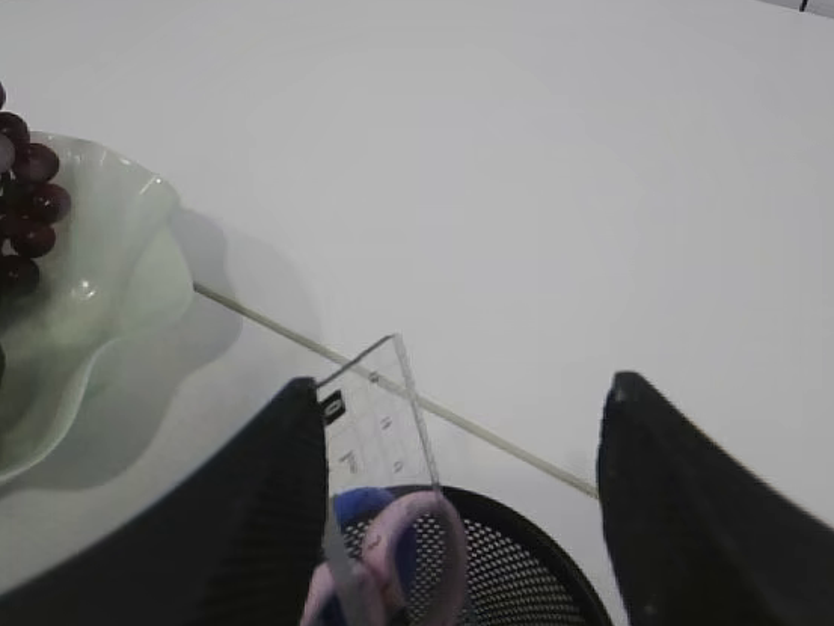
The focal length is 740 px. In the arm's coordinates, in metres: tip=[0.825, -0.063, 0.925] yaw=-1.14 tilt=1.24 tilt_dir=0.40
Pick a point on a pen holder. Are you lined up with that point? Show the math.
Pen holder: pixel (510, 570)
Spot straight below the gripper: (436, 554)
Error right in the picture: about 0.017 m
Error up in the picture: about 0.002 m
Picture right, in the arm's axes = (cos(yaw), sin(yaw)) = (cos(-1.14), sin(-1.14)) = (0.418, -0.909)
Picture up, in the arm's axes = (-sin(yaw), cos(yaw)) = (0.909, 0.418)
Move = error right * picture right + error up * picture up = 0.017 * (0.418, -0.909) + 0.002 * (0.909, 0.418) = (0.009, -0.015) m
Goal = tip + move = (0.825, -0.063) + (0.009, -0.015) = (0.834, -0.078) m
Distance to move = sqrt(0.009^2 + (-0.015)^2) = 0.017 m
Lined up (within 0.02 m)? 0.017 < 0.02, so yes
